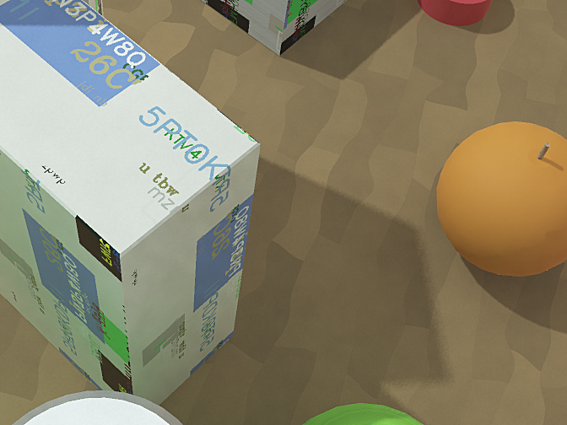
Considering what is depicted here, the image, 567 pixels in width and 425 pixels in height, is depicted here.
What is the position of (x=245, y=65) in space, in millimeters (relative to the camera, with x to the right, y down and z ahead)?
(-22, -85, 511)

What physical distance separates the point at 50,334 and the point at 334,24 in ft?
0.843

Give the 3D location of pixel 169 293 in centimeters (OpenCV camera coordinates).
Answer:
(-4.1, 2.9, 31.5)

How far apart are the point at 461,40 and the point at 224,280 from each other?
0.869 ft

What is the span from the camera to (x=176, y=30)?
0.520 m

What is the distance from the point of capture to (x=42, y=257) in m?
0.325

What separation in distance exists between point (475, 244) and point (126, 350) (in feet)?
0.586

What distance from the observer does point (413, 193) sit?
476mm

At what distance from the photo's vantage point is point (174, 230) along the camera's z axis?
0.925 feet

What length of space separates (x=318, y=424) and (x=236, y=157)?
11.8 cm

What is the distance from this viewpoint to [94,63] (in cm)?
30.1

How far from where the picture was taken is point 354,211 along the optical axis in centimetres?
46.6

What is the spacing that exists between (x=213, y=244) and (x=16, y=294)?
12.4 centimetres

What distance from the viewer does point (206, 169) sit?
0.928 feet

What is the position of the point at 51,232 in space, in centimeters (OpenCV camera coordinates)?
(-7.7, 0.7, 29.6)

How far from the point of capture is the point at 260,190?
1.531 ft

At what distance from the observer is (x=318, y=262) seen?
44.7cm

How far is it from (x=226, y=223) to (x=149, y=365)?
7.5cm
